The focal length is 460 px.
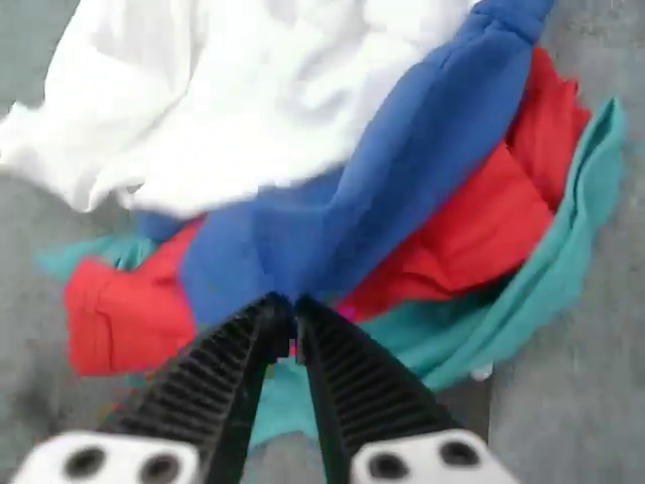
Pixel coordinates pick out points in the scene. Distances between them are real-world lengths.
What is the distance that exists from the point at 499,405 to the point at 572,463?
0.163 feet

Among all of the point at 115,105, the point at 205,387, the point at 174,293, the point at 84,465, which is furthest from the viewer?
the point at 115,105

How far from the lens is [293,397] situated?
23.8cm

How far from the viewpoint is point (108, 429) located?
0.08 meters

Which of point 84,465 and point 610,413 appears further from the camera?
point 610,413

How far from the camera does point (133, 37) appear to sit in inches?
9.03

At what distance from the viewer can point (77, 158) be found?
0.761ft

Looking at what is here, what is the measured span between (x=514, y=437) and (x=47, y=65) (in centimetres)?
32.3

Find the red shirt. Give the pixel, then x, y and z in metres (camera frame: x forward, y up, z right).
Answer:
(474, 223), at (0.167, 0.005, 0.057)

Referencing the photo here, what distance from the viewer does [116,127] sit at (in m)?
0.23

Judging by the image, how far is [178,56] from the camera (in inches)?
8.97

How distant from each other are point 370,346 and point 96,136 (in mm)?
191

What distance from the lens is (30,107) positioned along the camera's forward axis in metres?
0.25

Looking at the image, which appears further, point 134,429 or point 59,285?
point 59,285

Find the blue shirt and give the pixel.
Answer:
[403,171]

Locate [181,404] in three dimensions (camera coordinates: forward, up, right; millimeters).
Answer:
(85, -31, -25)

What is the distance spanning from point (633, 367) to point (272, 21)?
255 mm

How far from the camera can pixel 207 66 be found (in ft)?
0.74

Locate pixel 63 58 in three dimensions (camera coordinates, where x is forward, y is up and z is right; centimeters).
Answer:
(23.8, 9.2, -13.1)
